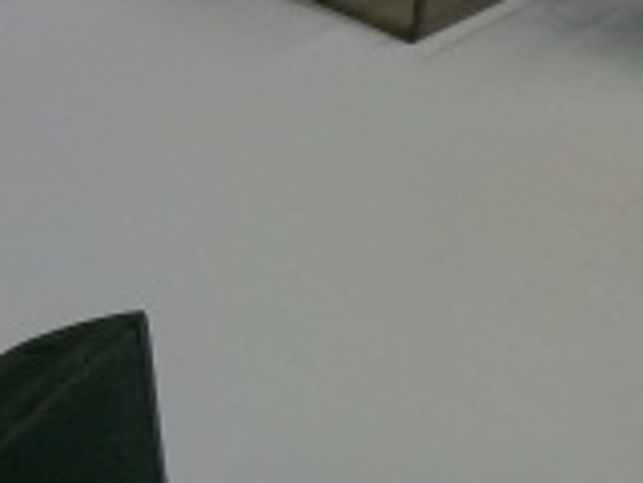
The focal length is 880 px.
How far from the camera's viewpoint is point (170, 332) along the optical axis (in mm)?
226

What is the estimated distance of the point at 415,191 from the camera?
0.927 ft

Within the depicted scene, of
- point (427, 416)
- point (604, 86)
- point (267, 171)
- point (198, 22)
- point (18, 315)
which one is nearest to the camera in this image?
point (427, 416)

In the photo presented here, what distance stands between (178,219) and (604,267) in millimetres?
125

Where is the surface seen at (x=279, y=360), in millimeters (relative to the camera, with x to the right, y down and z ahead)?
(-9, 29, 218)

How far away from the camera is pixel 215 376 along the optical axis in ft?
0.70

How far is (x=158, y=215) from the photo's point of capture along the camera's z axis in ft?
0.88

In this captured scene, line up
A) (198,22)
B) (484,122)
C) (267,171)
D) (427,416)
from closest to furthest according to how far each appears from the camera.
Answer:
1. (427,416)
2. (267,171)
3. (484,122)
4. (198,22)

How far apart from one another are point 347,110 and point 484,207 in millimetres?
74

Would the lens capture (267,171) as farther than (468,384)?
Yes

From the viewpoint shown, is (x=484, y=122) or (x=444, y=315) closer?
(x=444, y=315)

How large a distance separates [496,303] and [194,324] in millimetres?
79

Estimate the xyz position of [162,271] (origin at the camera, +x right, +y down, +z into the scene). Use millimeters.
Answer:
(-41, 9, 247)

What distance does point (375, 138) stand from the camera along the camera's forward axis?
0.31 metres

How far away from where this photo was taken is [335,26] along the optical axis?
0.39 meters

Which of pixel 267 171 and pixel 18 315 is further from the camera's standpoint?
pixel 267 171

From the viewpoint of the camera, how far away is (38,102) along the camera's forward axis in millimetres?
322

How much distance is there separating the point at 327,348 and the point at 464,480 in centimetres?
5.3

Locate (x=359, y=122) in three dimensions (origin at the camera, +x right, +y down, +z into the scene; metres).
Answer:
(0.015, -0.042, 0.318)

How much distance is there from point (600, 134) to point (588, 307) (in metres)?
0.11

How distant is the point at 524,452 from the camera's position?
0.19m

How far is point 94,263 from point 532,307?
0.385ft

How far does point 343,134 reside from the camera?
12.23 inches
